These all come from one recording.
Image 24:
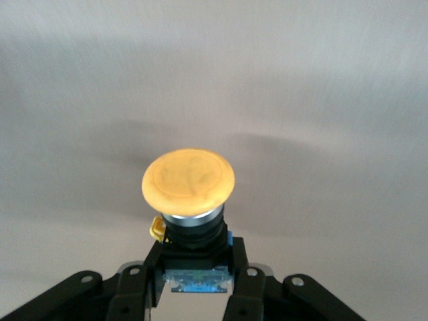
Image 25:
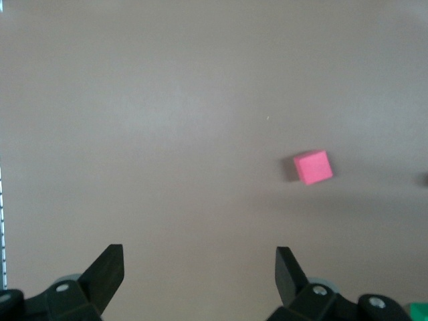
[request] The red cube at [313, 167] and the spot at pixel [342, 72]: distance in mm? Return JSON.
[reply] {"answer_mm": 234}
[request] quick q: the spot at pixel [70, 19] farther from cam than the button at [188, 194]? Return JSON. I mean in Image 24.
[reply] {"answer": true}
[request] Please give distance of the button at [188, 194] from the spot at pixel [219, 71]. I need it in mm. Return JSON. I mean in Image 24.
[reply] {"answer_mm": 103}
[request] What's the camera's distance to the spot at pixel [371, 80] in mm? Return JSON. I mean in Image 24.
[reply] {"answer_mm": 171}
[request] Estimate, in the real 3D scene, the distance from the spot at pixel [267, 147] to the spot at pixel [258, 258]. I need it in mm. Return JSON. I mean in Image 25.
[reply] {"answer_mm": 283}
